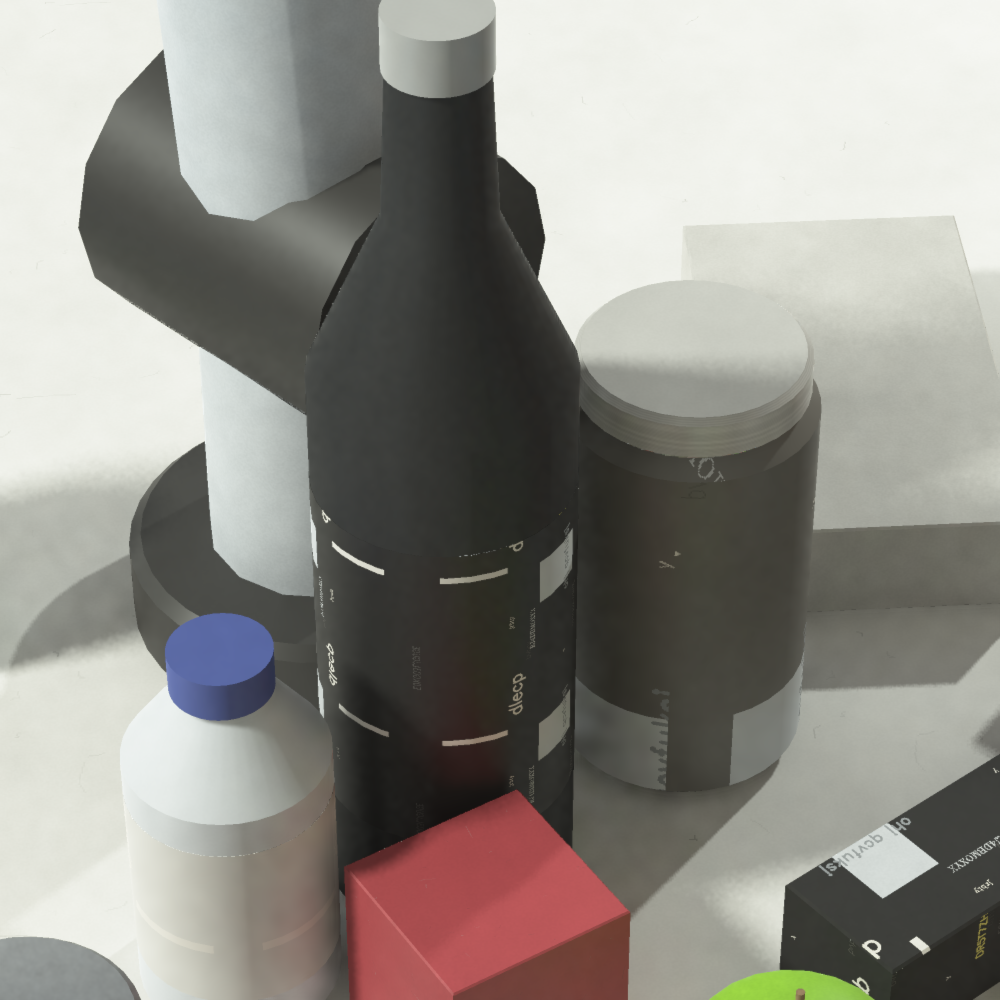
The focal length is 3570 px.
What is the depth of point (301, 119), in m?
1.019
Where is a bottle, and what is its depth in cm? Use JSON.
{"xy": [443, 471], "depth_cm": 95.8}
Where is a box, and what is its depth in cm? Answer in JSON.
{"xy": [884, 401], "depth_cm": 121.5}
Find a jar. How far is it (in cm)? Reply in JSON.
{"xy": [693, 533], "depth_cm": 104.5}
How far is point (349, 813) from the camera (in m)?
1.059
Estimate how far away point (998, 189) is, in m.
1.375
